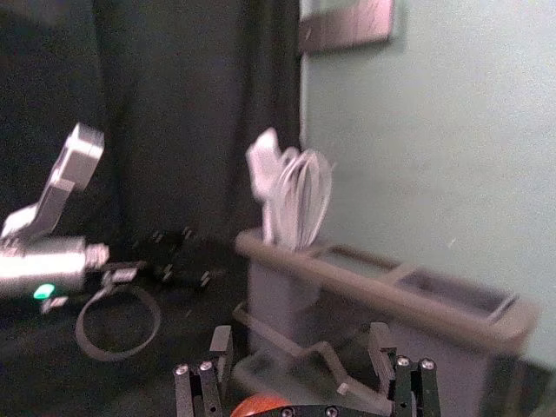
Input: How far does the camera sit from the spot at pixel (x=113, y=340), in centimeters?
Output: 42.4 cm, roughly.
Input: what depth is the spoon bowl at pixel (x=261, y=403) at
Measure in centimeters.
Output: I'd estimate 29.9 cm.
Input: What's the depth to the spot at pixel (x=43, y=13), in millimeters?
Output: About 649 mm.
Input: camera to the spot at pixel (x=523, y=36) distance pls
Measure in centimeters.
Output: It's roughly 60.1 cm from the lens.
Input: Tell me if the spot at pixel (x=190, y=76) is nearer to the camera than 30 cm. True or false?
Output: false
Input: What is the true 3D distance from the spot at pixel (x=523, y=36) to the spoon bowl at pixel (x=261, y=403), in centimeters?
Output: I get 72.2 cm.
